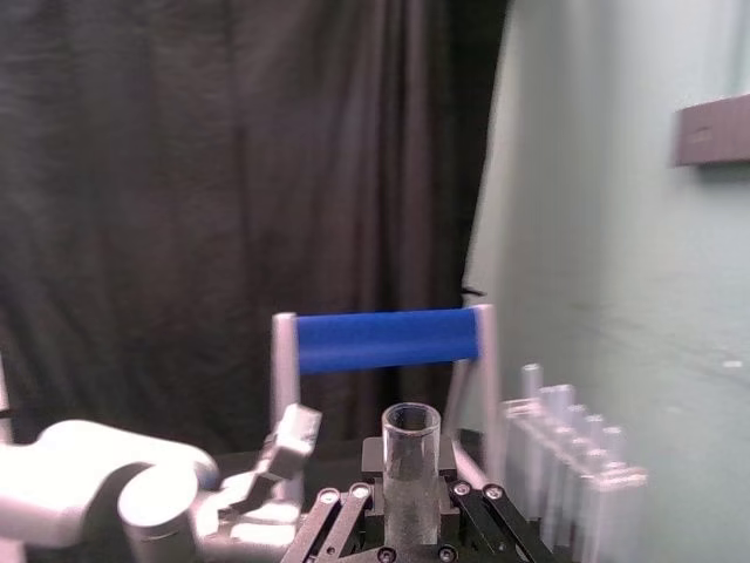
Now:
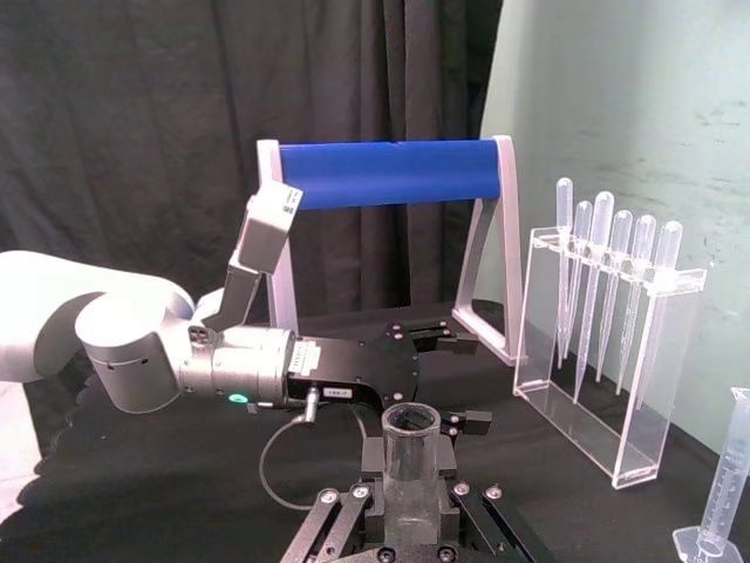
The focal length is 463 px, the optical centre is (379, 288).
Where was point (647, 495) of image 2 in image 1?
out of view
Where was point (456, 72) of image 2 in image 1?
[446, 225]
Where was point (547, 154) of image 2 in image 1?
[528, 284]
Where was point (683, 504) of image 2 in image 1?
out of view
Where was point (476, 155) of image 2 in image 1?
[460, 323]
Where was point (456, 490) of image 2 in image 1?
on the gripper
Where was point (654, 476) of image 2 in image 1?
out of view
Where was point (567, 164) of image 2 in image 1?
[545, 296]
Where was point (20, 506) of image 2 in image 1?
out of view
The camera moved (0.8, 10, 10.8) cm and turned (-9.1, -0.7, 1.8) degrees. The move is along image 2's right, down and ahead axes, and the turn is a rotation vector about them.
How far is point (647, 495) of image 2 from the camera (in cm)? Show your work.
In image 1: out of view, so can't triangulate
Depth by eye ≈ 38.7 cm
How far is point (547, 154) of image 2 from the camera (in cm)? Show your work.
In image 1: (528, 284)
Lens distortion: small
Corrected for the turn = (528, 284) rotated by (9.1, 0.7, -1.8) degrees = (535, 205)
Parallax in y = 205 − 154 = 51 px
Pixels from centre = 205 − 288 = -83 px
Depth = (focal length × move down − pixels from centre × move ahead) ÷ parallax = (463 × 10 − (-83) × 10.8) ÷ 51 = (4630 − (-896.4)) ÷ 51 = 5526.4 ÷ 51 = 108.4 cm
